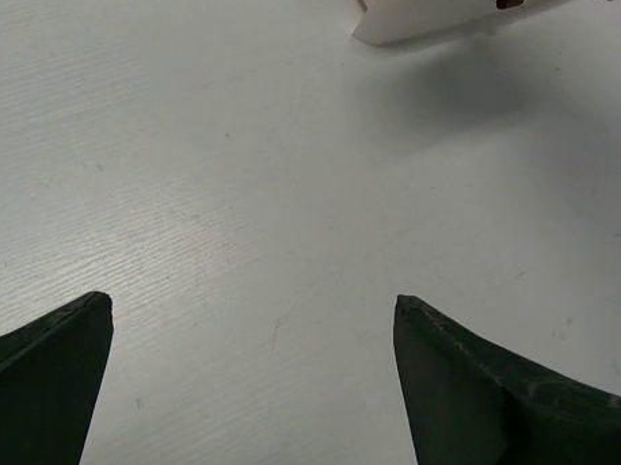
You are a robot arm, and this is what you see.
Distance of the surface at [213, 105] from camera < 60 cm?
Yes
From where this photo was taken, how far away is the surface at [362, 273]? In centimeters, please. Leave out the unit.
38.0
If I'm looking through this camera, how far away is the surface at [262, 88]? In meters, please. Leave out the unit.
0.395
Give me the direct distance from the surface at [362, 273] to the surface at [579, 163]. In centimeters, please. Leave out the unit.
24.2
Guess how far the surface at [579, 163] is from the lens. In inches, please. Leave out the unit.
19.1
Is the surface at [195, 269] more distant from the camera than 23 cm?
Yes
